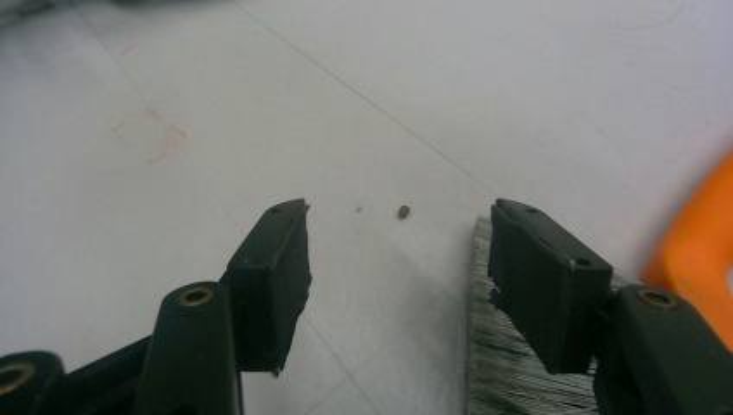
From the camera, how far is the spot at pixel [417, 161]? About 0.175 meters
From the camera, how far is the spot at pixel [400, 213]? About 0.161 meters
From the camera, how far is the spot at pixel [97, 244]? About 0.170 meters
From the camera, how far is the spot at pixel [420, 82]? About 0.205 meters
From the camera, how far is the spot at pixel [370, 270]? About 0.149 meters
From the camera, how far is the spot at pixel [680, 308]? About 0.062 meters
